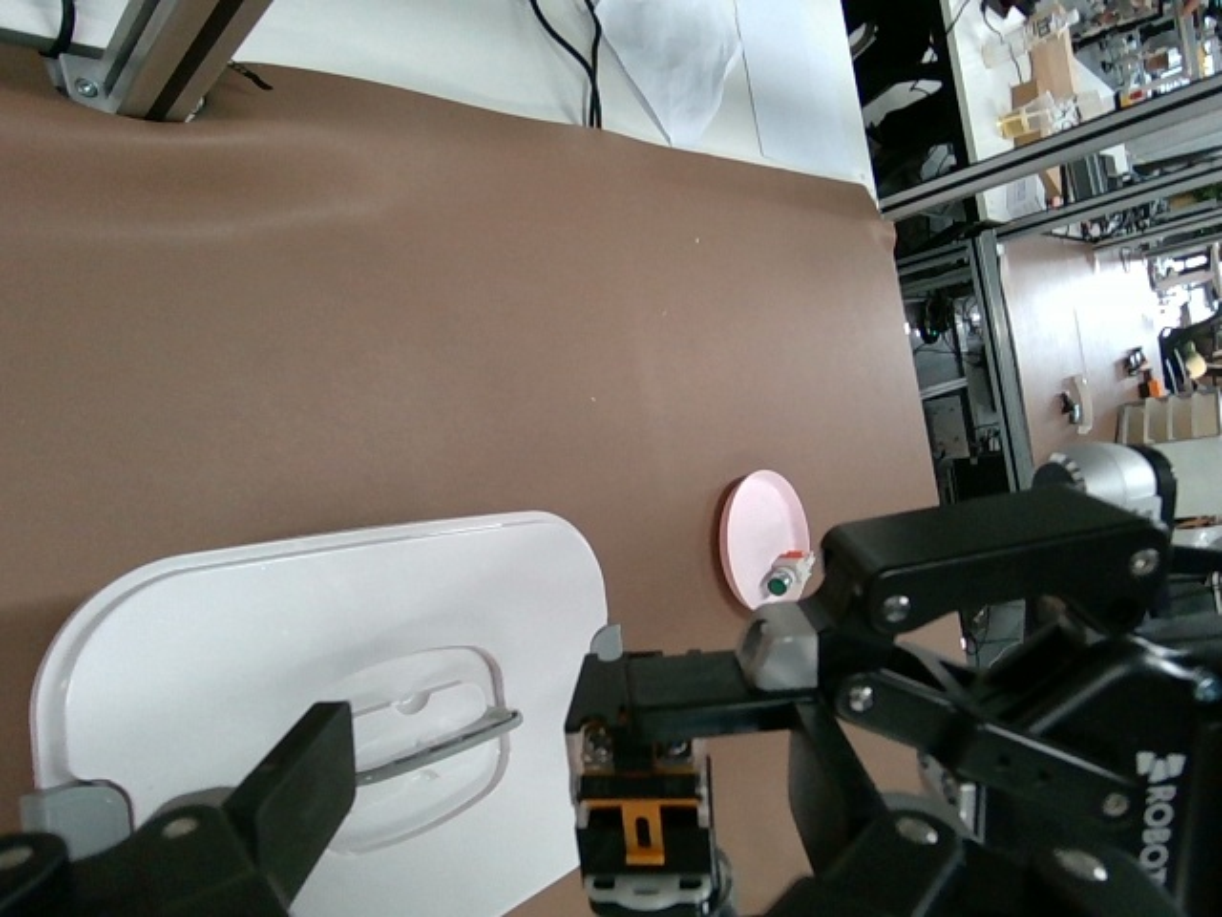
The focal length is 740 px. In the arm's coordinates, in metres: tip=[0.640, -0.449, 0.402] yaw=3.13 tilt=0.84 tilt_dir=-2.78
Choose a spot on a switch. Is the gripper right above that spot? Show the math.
Switch: at (650, 812)
Where the gripper would land: (570, 746)
Gap right in the image ≈ 0.008 m
Gap up in the image ≈ -0.013 m
Image right, in the arm's axes = (cos(yaw), sin(yaw)) = (cos(3.13), sin(3.13)) = (-1.000, 0.012)
Image up, in the arm's axes = (-sin(yaw), cos(yaw)) = (-0.012, -1.000)
Move = gap right × image right + gap up × image up = 0.008 × (-1.000, 0.012) + (-0.013) × (-0.012, -1.000) = (-0.008, 0.013) m
Goal = tip + move = (0.640, -0.449) + (-0.008, 0.013) = (0.632, -0.436) m
Length of the move = √((-0.008)² + 0.013²) = 0.015 m
Lined up (within 0.02 m)? 0.015 < 0.02, so yes
